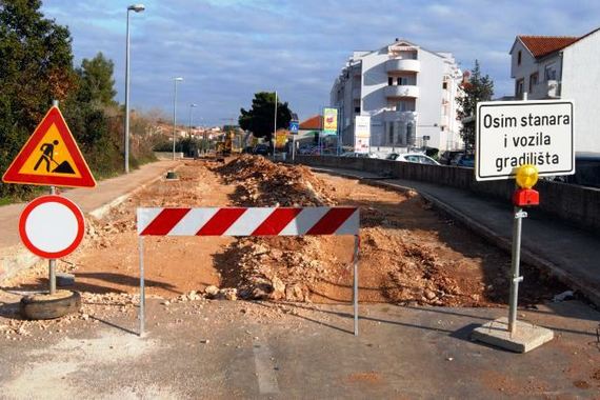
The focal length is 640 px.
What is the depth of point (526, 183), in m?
5.51
